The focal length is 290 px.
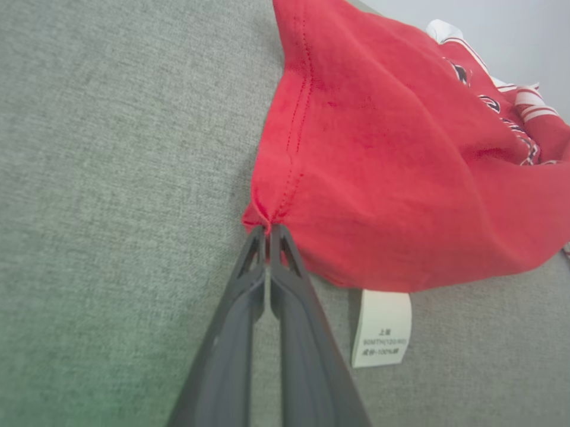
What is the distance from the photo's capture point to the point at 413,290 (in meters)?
0.14

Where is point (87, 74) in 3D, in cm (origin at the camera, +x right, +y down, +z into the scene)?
(-7.8, -5.5, 10.8)

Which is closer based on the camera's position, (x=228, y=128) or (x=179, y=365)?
(x=179, y=365)

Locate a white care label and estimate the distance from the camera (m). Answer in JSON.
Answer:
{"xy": [382, 327], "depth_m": 0.122}

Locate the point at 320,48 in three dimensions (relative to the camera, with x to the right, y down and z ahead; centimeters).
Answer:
(1.8, -8.6, 15.4)

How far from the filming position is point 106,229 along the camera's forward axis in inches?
3.51

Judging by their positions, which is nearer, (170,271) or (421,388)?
(170,271)

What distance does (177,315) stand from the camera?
0.09m

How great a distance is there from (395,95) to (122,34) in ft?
0.43

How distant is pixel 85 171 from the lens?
3.67 inches

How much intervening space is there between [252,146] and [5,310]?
10.4 centimetres

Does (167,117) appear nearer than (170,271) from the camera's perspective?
No

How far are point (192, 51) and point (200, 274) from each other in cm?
11.0

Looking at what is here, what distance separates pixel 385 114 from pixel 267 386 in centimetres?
13.2

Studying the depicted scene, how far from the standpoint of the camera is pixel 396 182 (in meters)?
0.14

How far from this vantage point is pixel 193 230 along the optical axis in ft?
0.34

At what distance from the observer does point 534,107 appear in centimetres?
29.9

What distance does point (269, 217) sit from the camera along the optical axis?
11.1 cm
